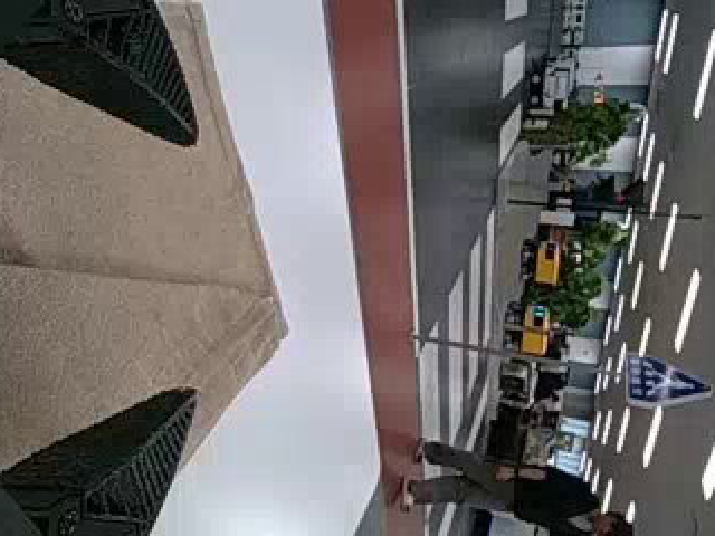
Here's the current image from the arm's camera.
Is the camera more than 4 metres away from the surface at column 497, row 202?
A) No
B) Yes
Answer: B) Yes
